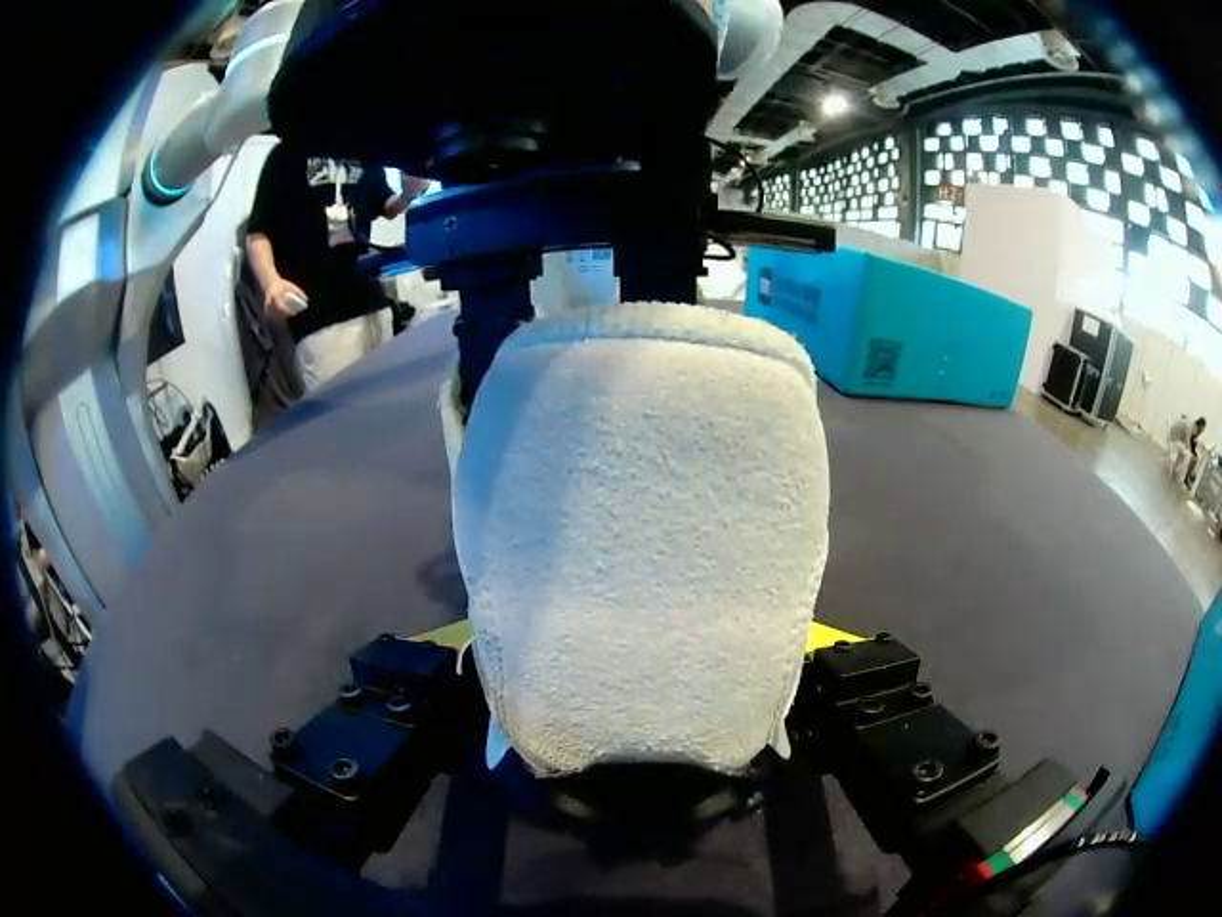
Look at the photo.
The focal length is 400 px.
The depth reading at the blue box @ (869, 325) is 12 inches.
